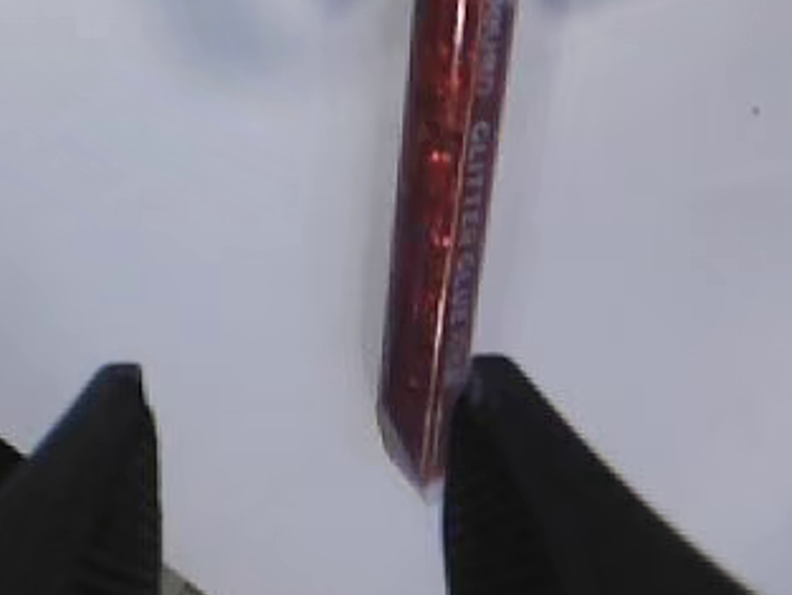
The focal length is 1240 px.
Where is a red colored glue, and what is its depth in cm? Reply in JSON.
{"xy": [454, 79], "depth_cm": 18.0}
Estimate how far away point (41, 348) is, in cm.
22.9
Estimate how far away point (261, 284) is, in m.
0.216
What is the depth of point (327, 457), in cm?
23.0
